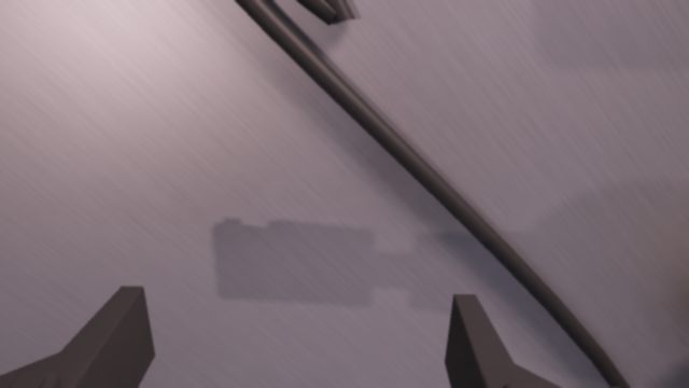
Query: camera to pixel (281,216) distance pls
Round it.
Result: 5 in
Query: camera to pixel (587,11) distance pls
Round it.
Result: 5 in
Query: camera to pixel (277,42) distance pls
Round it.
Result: 5 in
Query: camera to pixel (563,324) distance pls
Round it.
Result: 6 in
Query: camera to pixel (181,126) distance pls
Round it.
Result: 5 in
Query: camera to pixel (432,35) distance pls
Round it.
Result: 5 in
